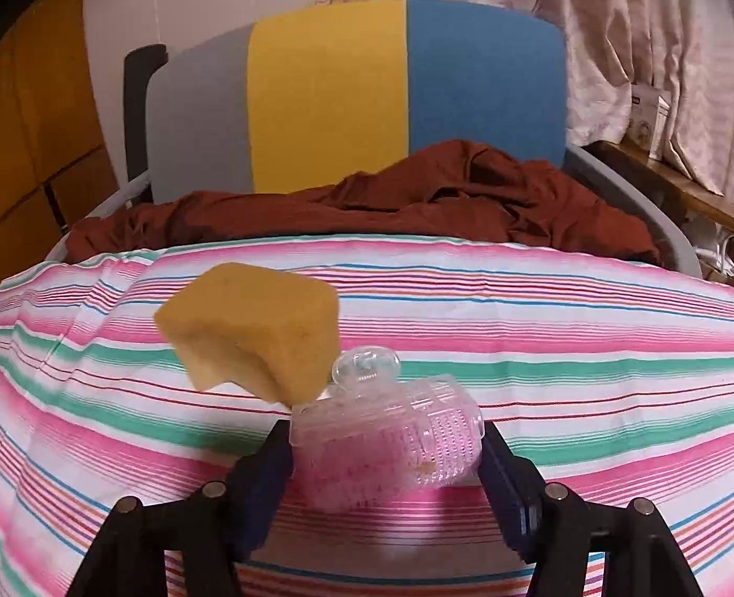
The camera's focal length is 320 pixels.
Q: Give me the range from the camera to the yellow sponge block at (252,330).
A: about 11 centimetres
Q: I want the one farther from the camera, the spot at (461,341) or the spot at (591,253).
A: the spot at (591,253)
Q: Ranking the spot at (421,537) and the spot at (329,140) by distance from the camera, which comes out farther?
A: the spot at (329,140)
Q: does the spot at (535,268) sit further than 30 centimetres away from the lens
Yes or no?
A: no
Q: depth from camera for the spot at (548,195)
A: about 38 centimetres
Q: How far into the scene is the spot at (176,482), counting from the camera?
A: about 11 centimetres
